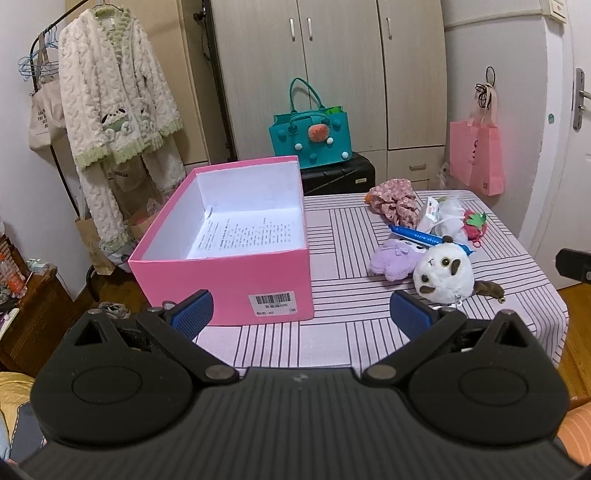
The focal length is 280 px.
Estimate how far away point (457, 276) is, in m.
0.275
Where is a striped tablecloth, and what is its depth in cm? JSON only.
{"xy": [344, 332], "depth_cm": 29.6}
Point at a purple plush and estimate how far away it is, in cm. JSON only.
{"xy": [393, 260], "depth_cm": 32.8}
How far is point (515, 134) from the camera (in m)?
0.705
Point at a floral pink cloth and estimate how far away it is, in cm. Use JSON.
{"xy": [395, 199], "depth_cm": 46.2}
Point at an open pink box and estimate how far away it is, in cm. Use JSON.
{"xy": [225, 270], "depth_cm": 26.5}
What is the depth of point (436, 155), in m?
1.279
